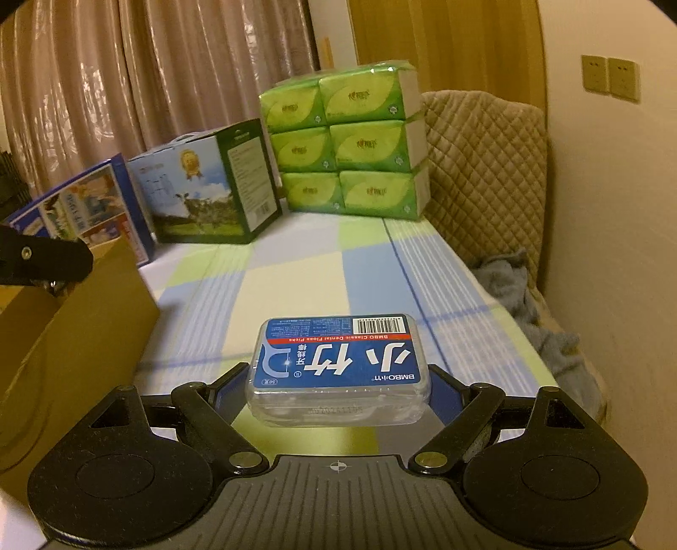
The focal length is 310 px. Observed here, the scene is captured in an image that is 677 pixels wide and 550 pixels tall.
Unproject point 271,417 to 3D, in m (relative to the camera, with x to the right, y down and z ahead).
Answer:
(-0.027, 0.050, 0.118)

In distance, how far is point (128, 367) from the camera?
12.10 inches

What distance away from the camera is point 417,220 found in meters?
0.494

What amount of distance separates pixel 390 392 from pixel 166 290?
0.456 meters

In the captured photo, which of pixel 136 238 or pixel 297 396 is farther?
pixel 136 238

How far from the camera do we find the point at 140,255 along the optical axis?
53.5 centimetres

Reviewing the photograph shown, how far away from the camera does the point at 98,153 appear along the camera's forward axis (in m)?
1.172

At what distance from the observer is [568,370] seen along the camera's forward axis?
53.5cm

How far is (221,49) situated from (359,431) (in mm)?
1542

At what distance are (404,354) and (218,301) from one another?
1.126 ft

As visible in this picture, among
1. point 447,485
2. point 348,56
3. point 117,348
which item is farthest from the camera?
point 348,56

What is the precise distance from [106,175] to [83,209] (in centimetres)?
8.1

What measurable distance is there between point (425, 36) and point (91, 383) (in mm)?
814

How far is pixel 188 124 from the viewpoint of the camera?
3.990 ft

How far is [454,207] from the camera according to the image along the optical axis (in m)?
0.662

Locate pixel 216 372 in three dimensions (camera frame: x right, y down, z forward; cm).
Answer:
(-12.7, 8.4, 30.8)

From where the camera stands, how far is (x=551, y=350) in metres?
0.538

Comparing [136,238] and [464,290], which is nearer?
[464,290]

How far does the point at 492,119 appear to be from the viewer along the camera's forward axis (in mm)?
567

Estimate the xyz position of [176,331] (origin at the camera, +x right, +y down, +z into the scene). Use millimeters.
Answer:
(-211, 50, 373)

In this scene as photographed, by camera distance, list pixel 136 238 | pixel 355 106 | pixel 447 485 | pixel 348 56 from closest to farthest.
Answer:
pixel 447 485, pixel 355 106, pixel 136 238, pixel 348 56

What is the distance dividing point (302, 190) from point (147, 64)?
1.247 meters
